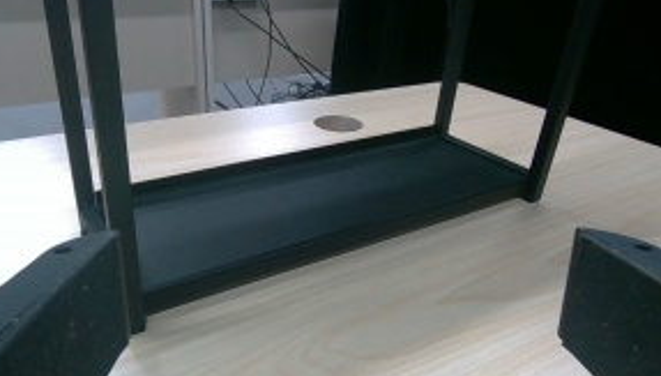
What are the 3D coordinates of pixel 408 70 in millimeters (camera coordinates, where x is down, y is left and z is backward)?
(-366, -243, -1603)

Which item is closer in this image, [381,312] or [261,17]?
[381,312]

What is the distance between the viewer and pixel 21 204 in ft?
1.209

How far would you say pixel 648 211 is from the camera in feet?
1.383

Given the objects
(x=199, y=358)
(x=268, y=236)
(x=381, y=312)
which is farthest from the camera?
(x=268, y=236)

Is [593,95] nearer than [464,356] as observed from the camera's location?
No

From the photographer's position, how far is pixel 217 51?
1637mm

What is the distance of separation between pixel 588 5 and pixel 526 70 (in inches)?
37.81

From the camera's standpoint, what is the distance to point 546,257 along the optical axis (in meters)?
0.347

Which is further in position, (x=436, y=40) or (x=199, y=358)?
(x=436, y=40)

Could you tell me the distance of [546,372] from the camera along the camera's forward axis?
24.8 centimetres

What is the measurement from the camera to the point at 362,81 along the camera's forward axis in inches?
66.87

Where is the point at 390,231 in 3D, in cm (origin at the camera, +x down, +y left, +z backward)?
(3.1, -4.2, -35.5)

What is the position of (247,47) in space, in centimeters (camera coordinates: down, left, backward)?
(-46.9, 28.0, -169.0)

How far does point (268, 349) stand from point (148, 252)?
4.26 inches

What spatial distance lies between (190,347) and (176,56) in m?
1.466

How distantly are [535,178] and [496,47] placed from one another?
99.6 centimetres

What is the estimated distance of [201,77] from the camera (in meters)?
1.625

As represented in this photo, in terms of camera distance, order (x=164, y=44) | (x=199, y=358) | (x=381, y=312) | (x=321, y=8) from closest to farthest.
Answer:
1. (x=199, y=358)
2. (x=381, y=312)
3. (x=164, y=44)
4. (x=321, y=8)

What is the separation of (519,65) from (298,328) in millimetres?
1174

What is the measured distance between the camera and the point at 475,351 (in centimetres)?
25.9

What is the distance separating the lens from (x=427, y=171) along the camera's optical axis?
44.5cm

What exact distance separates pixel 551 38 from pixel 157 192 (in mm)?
1087
